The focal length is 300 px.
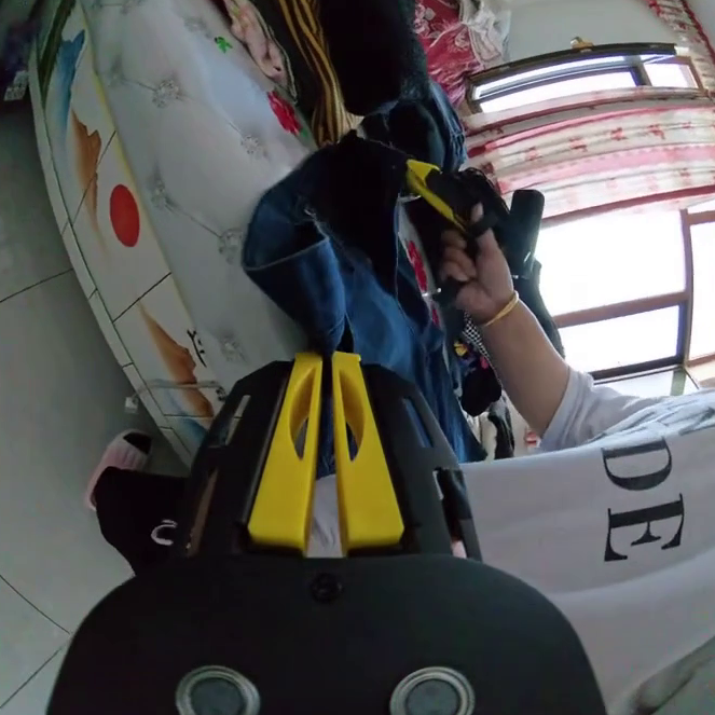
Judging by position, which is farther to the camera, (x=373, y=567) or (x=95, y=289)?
(x=95, y=289)

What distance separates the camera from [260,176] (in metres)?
0.38

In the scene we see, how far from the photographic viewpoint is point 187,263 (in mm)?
406

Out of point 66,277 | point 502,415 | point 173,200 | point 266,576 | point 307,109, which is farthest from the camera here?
point 502,415

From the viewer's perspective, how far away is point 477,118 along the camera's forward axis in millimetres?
2042

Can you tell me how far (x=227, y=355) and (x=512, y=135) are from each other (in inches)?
114.28

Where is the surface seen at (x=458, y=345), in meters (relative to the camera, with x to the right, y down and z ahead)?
(0.429, -0.050, 1.244)

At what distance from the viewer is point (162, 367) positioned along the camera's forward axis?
0.64 metres

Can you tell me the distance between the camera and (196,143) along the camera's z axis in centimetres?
32.3

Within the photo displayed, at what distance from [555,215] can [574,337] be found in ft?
5.10

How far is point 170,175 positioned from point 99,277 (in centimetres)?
47.9

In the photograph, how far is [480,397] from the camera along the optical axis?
4.224ft

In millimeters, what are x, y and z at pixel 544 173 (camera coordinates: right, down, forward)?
(1663, -1587, 2082)

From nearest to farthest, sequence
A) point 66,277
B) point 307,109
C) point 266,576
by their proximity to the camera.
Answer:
point 266,576 → point 307,109 → point 66,277

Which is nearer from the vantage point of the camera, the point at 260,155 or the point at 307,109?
the point at 260,155

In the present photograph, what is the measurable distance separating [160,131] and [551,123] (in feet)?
9.66

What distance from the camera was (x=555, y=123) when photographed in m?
1.78

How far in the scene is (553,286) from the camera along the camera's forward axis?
2.93 metres

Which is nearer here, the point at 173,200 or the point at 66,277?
the point at 173,200

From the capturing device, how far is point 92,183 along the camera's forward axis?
434mm

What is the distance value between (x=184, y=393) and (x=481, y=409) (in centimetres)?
118.6

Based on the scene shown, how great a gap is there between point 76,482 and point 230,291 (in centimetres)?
110.7

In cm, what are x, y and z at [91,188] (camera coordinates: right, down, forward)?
(-58.8, -38.2, 44.3)
